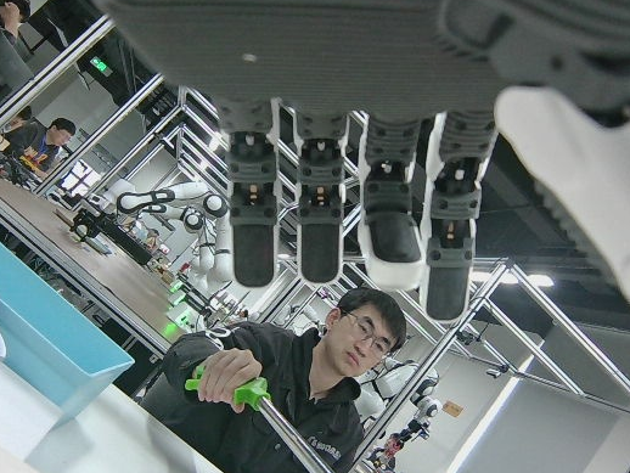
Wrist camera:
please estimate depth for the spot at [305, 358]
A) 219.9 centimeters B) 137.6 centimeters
B
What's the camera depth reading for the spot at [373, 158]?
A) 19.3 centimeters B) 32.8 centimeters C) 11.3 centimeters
A
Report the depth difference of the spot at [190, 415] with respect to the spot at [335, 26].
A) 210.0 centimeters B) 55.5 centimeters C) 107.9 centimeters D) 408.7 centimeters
C
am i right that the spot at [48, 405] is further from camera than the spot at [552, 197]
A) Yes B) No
A
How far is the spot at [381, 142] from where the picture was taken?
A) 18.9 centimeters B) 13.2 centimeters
A
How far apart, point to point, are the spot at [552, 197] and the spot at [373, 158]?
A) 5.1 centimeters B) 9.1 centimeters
B
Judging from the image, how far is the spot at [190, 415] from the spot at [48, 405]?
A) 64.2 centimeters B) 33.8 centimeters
A
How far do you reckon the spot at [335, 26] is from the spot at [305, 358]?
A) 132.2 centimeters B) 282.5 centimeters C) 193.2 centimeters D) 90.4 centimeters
A
